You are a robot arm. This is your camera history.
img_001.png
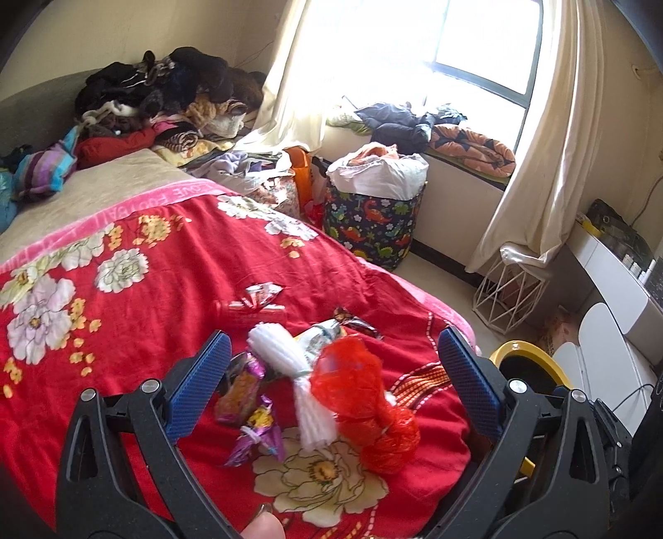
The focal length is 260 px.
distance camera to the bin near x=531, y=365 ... 35.7 cm
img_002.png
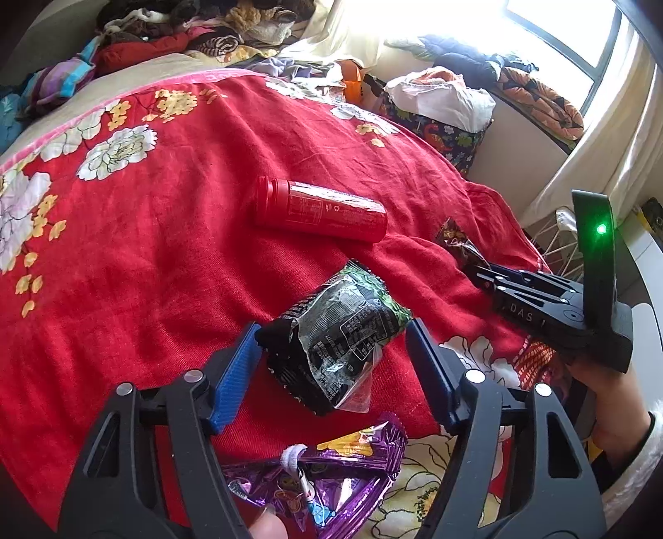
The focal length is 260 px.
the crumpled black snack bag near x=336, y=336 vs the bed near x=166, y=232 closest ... the crumpled black snack bag
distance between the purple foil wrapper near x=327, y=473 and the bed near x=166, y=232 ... 16.0 cm
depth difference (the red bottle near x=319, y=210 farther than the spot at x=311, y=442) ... 6.4 cm
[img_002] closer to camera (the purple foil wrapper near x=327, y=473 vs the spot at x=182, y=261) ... the purple foil wrapper near x=327, y=473
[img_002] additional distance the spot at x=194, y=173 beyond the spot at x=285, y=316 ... 8.0 cm
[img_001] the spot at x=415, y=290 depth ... 48.2 cm
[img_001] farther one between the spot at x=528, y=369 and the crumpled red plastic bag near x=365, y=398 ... the spot at x=528, y=369
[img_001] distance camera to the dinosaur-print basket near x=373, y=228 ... 126.1 cm
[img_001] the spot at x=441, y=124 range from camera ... 131.3 cm
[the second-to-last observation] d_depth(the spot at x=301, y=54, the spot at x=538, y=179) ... 31.9 cm
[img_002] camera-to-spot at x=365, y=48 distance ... 113.6 cm
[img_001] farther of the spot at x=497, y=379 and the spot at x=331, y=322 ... the spot at x=331, y=322
